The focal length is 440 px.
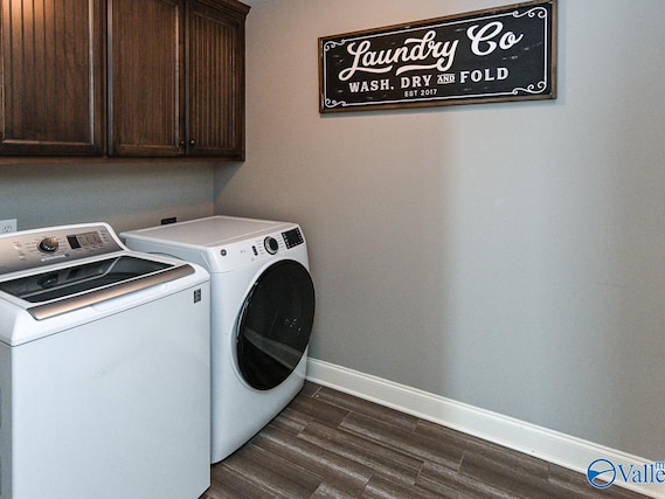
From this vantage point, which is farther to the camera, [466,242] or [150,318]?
[466,242]

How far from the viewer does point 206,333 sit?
163 centimetres

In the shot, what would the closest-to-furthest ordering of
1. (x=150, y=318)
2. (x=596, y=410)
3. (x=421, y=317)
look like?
(x=150, y=318) → (x=596, y=410) → (x=421, y=317)

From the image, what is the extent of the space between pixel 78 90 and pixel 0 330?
3.33 ft

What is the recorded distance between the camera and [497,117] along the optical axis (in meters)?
1.93

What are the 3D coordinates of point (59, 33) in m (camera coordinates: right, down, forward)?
(-0.99, -0.78, 1.57)

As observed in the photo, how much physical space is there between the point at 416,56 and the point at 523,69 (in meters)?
0.48

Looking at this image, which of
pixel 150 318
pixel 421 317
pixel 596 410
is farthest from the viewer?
pixel 421 317

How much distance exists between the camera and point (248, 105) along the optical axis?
2622 millimetres

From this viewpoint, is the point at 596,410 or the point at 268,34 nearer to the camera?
the point at 596,410

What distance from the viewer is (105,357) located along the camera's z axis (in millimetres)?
1239

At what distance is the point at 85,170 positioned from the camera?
6.77 feet

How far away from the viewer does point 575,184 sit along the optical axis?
1805 millimetres

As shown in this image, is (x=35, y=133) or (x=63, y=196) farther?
(x=63, y=196)

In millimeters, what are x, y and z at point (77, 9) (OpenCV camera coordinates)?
(-956, -899, 1629)

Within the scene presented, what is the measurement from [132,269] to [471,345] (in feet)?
5.06

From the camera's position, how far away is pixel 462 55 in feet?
6.42

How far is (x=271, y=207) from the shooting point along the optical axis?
8.59ft

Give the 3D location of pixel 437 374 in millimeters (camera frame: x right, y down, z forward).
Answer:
(529, 630, 2211)

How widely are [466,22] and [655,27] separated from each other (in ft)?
2.27

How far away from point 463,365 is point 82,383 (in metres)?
1.64

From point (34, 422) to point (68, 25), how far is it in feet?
4.53

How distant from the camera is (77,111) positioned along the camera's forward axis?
1.67 metres
